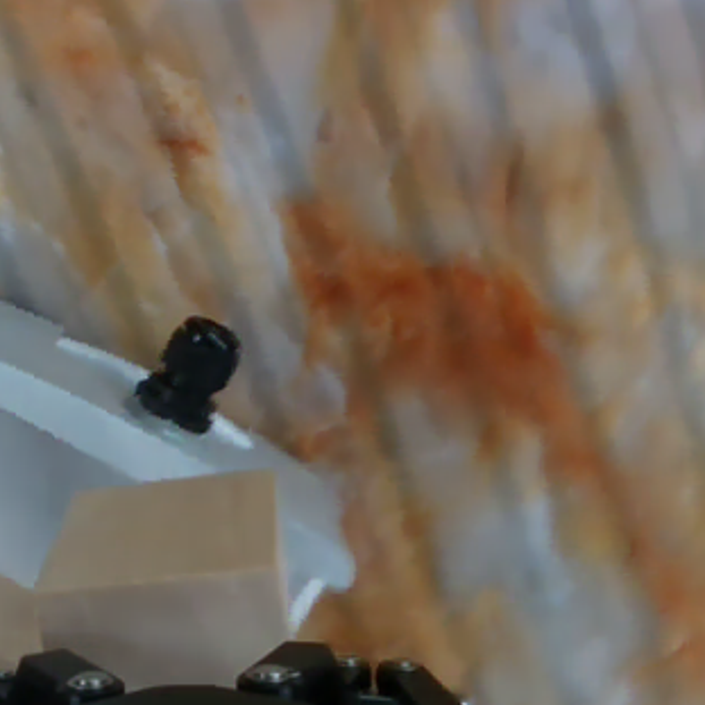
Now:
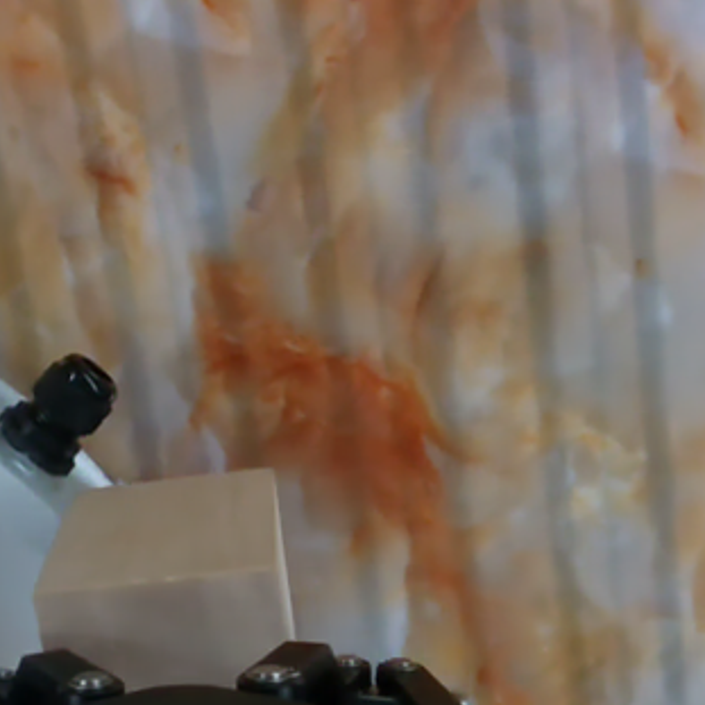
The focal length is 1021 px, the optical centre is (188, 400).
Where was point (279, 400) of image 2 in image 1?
[386, 321]
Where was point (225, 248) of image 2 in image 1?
[305, 185]
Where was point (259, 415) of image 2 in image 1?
[369, 341]
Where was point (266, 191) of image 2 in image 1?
[333, 121]
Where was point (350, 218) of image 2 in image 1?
[421, 128]
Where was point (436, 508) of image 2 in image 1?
[560, 393]
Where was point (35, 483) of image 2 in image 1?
[186, 445]
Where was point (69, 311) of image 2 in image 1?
[167, 281]
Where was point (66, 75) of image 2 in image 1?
[119, 54]
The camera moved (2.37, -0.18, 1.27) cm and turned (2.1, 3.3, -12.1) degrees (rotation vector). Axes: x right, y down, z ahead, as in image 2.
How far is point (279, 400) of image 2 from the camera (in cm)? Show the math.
Same point in image 1: (386, 321)
Lens distortion: small
With the camera's turn undone = (386, 321) rotated by (-2.1, -3.3, 12.1) degrees = (334, 395)
Disparity in x = 334 - 279 = 55 px
Pixels from centre = 334 - 188 = 146 px
Depth = (focal length × move right - pixels from centre × move ahead) / disparity = (1021 × 2.37 - 146 × 1.27) / 55 = (2419.77 - 185.42) / 55 = 2234.35 / 55 = 40.6 cm
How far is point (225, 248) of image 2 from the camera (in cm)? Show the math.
Same point in image 1: (305, 185)
Lens distortion: small
With the camera's turn undone = (305, 185) rotated by (-2.1, -3.3, 12.1) degrees = (284, 247)
Disparity in x = 284 - 225 = 59 px
Pixels from centre = 284 - 188 = 96 px
Depth = (focal length × move right - pixels from centre × move ahead) / disparity = (1021 × 2.37 - 96 × 1.27) / 59 = (2419.77 - 121.92) / 59 = 2297.85 / 59 = 38.9 cm
